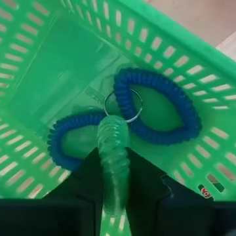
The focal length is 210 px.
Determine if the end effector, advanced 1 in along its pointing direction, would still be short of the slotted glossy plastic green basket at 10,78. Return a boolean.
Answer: true
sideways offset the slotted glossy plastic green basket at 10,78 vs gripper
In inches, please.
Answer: It comes to 2.6 in to the left.
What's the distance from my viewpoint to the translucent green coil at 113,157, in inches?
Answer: I'd estimate 3.5 in.
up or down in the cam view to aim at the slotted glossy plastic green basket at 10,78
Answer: Up.
